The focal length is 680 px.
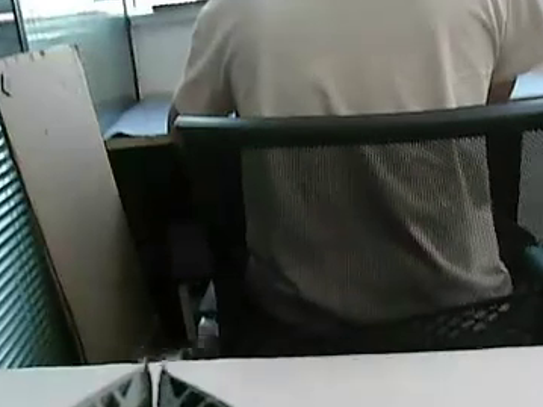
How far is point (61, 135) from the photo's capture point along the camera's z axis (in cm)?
134.7

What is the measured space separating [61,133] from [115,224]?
0.888 feet

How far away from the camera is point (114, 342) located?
1377 mm

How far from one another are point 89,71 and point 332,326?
117.2 centimetres

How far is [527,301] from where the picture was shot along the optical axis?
2.800 feet

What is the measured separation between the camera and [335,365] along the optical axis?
60.0 cm

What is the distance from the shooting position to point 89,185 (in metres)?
1.434

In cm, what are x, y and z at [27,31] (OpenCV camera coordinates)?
(-50.0, -35.5, 138.8)

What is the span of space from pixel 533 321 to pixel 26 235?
0.861 m

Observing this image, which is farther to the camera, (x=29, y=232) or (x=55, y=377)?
(x=29, y=232)

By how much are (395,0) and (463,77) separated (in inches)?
5.36

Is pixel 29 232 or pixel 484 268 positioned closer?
pixel 484 268

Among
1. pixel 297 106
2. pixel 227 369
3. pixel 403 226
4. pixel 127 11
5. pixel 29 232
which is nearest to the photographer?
pixel 227 369

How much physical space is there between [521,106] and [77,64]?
43.18 inches

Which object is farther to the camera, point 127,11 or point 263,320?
point 127,11

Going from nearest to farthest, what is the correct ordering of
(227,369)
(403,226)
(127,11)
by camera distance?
1. (227,369)
2. (403,226)
3. (127,11)

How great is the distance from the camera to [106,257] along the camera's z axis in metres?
1.432

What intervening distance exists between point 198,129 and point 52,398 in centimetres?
30.5

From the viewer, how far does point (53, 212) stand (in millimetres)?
1240

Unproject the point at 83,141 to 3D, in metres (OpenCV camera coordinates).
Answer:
(-0.405, -0.135, 1.454)

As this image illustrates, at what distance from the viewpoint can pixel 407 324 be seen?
0.852m

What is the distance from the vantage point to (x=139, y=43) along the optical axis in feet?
7.455

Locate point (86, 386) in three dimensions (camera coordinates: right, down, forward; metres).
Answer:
(-0.166, 0.165, 0.594)
